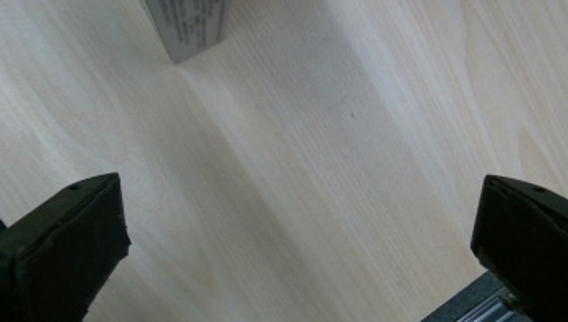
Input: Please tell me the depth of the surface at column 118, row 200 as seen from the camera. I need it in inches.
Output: 3 inches
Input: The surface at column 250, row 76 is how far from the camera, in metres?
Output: 0.18 metres
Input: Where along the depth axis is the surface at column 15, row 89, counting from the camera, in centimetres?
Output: 16 centimetres
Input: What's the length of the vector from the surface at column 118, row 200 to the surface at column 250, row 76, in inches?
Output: 4 inches
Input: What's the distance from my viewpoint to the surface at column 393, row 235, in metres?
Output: 0.20 metres
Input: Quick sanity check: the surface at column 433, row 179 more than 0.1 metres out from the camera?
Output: Yes
